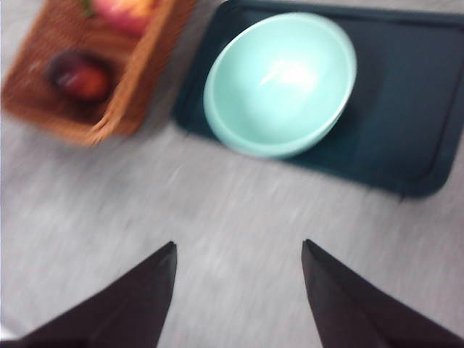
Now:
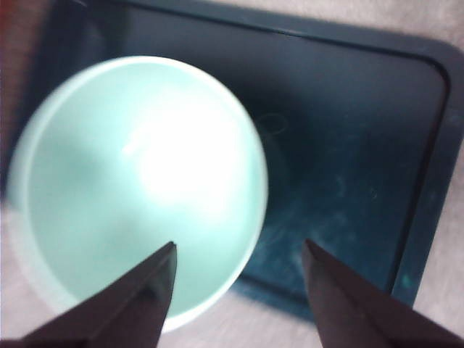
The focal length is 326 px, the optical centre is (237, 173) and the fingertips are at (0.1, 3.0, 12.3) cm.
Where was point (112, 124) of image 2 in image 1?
[254, 65]
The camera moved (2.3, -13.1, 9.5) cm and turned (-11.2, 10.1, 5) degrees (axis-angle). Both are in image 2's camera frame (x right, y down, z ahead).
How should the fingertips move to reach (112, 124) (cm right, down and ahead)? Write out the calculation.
Same point in image 1: (254, 65)
Lens distortion: small
With the camera's turn undone = (254, 65) rotated by (11.2, -10.1, -5) degrees = (182, -12)
Shift in y = -12 - 124 = -136 px
Pixels from centre = -12 - 173 = -185 px
Depth = (focal length * move down - pixels from centre * move ahead) / shift = (326 * (-13.1) - (-185) * 9.5) / (-136) = (-4270.6 - (-1757.5)) / (-136) = -2513.1 / (-136) = 18.5 cm
Right of the camera = (x - centre x) * depth / focal length = (112 - 237) * 18.5 / 326 = -7.1 cm
Down from the camera = (y - centre y) * depth / focal length = (124 - 173) * 18.5 / 326 = -2.8 cm
Offset = (right, down, depth) - fingertips = (-7.1, -2.8, 18.5) - (0.1, 3.0, 12.3) = (-7.2, -5.8, 6.2) cm
Between the fingers? no
